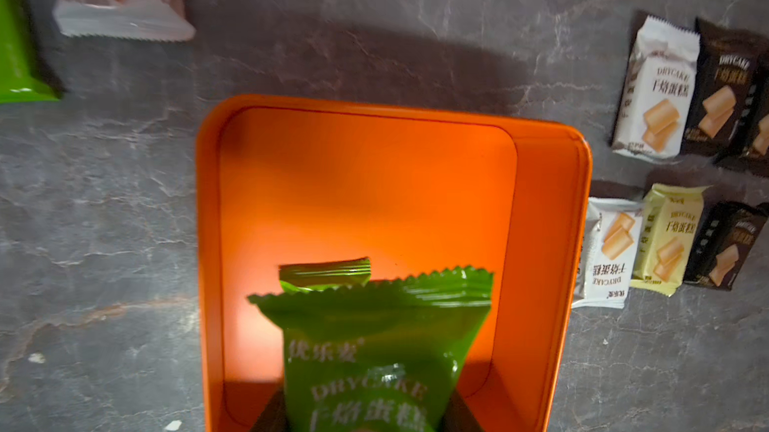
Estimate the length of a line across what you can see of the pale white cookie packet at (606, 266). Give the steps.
Physical span ≈ 7.8 cm
Edges: (600, 306), (617, 198)
Span in pixels = √((617 − 600)² + (306 − 198)²) = 109 px
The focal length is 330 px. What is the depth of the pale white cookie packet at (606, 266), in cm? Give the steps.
Depth = focal length × physical span / span in pixels = 330 × 7.8 / 109 = 23.6 cm
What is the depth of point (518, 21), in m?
0.207
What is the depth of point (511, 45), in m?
0.209
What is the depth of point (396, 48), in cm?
19.2
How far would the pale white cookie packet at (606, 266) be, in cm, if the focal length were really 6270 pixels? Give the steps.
Depth = focal length × physical span / span in pixels = 6270 × 7.8 / 109 = 448.7 cm
